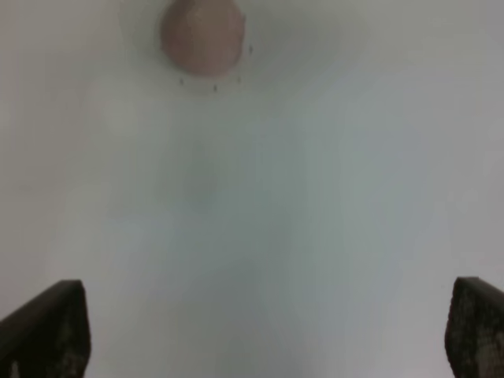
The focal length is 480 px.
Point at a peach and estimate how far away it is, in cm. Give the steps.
Position in the image: (202, 35)
Endpoints: (160, 38), (244, 38)
Span in the image = 244 - 160 = 84 px
Real span ~ 6.7 cm
Depth = focal length * real span / span in the image = 480 * 6.7 / 84 = 38.3 cm
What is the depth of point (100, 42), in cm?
41.3
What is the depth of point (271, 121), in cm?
39.1
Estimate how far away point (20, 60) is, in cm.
40.8
